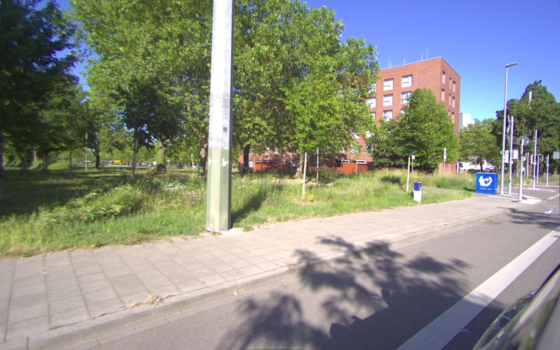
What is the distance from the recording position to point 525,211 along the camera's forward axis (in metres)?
11.9

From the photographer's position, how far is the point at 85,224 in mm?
5764

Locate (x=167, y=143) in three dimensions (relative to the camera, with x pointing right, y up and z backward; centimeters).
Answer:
(-1095, 268, -2913)

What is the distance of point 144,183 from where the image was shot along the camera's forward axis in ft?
26.6

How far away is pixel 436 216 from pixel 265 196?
553 cm

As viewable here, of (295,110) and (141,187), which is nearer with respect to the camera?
(141,187)

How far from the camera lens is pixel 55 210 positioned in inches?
217

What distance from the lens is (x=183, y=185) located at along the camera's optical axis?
967 cm

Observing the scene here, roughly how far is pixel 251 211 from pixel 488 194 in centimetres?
1674

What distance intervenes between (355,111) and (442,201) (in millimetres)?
9387

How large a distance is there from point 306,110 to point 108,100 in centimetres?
2572

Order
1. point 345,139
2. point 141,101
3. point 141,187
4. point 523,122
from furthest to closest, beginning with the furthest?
point 523,122 > point 345,139 > point 141,101 > point 141,187

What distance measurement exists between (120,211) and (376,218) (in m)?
6.72

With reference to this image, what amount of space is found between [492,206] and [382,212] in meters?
6.23

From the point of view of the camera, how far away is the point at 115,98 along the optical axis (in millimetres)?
13182

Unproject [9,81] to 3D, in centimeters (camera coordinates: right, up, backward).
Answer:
(-672, 218, -729)

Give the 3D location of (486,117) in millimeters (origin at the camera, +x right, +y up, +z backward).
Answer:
(49332, 12110, -67831)

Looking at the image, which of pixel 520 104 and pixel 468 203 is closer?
pixel 468 203

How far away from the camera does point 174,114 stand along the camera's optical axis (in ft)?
46.6

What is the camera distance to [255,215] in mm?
7248

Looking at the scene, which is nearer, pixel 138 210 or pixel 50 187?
pixel 138 210

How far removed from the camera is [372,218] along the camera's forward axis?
829cm

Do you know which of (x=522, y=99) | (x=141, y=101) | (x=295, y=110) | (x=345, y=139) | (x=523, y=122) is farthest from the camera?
(x=522, y=99)
